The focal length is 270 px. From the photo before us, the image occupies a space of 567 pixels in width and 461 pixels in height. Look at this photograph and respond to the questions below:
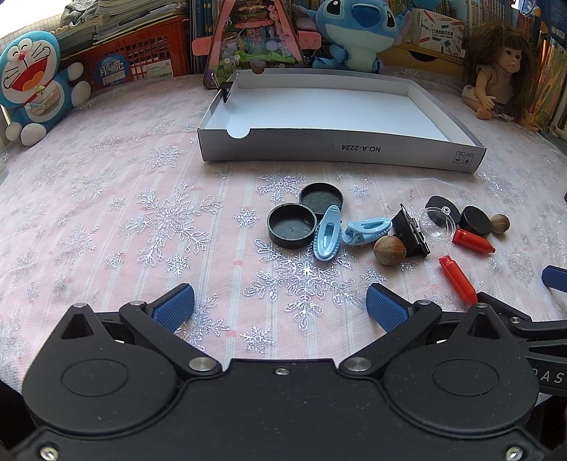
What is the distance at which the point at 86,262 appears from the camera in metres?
0.16

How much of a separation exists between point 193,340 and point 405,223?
15.7 centimetres

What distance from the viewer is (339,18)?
32.4 centimetres

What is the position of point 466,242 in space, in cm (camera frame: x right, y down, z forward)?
(14.3, 1.5, 16.9)

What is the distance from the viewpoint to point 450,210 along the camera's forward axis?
0.622ft

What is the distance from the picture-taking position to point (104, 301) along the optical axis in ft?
0.46

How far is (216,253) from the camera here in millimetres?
172

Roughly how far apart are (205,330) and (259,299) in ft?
0.12

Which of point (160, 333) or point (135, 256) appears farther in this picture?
point (135, 256)

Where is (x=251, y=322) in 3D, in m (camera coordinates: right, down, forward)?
(-0.017, 0.055, 0.139)

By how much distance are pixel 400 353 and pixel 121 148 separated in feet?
1.09

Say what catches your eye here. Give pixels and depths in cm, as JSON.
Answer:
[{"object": "binder clip", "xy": [225, 90], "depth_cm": 29.9}, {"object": "white box", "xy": [340, 151], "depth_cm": 22.8}]

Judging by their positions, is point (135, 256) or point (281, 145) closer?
point (135, 256)

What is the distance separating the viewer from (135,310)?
8.4 centimetres

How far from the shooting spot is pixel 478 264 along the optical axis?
162 mm

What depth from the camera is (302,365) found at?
61 mm

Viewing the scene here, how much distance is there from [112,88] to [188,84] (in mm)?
207

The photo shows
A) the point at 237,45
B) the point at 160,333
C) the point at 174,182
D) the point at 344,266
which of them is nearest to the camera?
the point at 160,333
